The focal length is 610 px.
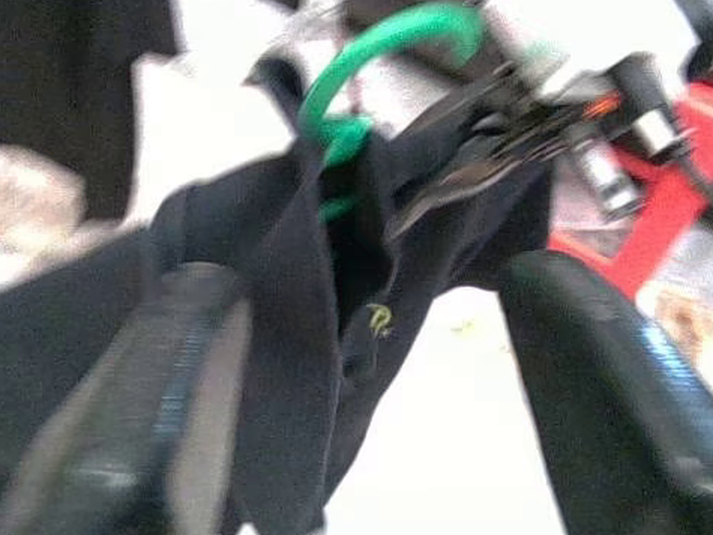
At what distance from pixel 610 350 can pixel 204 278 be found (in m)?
0.055

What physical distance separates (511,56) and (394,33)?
6.2 cm

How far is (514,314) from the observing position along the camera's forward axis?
0.332 feet

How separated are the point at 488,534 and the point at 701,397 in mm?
872

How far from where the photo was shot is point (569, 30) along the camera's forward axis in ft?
0.570

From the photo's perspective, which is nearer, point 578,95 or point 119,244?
point 119,244

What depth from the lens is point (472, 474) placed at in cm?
88.8

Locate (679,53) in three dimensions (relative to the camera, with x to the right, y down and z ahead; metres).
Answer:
(0.100, -0.067, 0.189)

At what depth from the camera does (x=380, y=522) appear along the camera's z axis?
2.728 ft

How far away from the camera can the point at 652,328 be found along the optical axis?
2.97 inches

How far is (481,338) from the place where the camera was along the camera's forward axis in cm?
101.4

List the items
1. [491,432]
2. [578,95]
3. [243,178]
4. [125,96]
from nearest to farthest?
[243,178]
[578,95]
[125,96]
[491,432]

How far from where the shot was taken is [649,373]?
0.219 feet

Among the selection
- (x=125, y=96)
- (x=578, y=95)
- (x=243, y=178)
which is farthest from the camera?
(x=125, y=96)

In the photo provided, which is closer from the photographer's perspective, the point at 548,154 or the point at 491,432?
the point at 548,154

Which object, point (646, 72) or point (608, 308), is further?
point (646, 72)

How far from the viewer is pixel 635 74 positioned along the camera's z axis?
18.6cm

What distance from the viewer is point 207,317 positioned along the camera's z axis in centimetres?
7.7

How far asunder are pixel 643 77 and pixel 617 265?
34.77 inches

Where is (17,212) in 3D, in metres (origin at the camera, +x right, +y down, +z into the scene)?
(-0.565, -0.091, 0.983)

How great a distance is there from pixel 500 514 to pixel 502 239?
0.680 m

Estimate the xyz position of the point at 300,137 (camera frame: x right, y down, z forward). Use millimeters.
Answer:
(-14, -33, 151)
